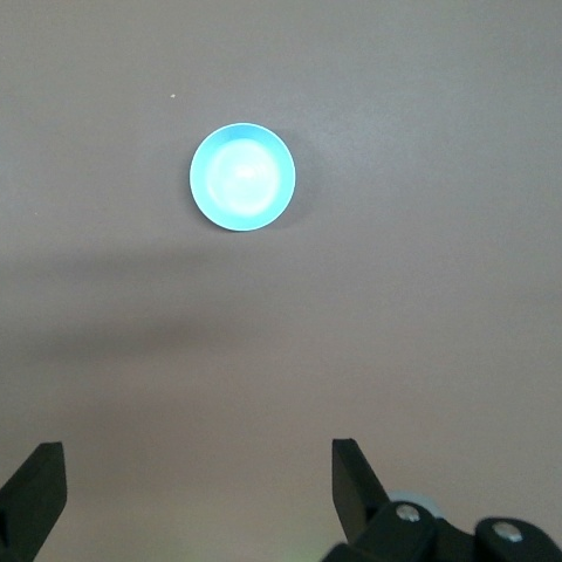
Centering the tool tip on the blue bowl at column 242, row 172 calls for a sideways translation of 1.2 inches right.
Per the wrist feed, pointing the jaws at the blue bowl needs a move up.
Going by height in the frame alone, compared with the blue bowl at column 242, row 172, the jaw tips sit lower.
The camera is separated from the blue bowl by 21.6 inches.
